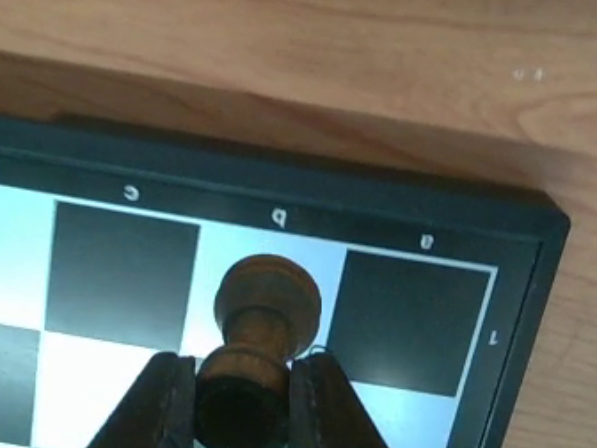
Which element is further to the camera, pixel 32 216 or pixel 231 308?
pixel 32 216

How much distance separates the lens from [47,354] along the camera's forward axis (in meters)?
0.16

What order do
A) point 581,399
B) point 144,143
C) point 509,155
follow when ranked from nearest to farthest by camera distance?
1. point 144,143
2. point 509,155
3. point 581,399

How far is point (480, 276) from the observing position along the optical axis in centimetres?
15.6

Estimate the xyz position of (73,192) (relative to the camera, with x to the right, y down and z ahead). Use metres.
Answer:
(-0.048, -0.007, 0.144)

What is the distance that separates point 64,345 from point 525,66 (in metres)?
0.12

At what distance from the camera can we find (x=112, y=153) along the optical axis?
0.466 feet

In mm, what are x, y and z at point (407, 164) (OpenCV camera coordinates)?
(25, -14, 163)

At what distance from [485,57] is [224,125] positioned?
60 mm

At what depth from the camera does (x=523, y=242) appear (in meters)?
0.15

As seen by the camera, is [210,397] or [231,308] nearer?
[210,397]

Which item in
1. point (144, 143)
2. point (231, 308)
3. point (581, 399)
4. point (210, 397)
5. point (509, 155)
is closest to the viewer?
point (210, 397)

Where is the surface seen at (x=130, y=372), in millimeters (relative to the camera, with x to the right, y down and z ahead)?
(-38, 34, 160)

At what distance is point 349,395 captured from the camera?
81 millimetres

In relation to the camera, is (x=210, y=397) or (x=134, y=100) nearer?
(x=210, y=397)

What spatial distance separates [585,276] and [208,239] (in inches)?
3.61

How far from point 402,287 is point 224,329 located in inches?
2.37

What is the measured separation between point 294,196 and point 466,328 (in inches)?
1.92

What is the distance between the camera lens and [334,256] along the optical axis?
5.99 inches

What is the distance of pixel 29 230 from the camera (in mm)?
147

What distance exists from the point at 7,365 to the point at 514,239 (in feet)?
0.38

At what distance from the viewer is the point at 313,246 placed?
0.496ft

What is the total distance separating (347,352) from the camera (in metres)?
0.16
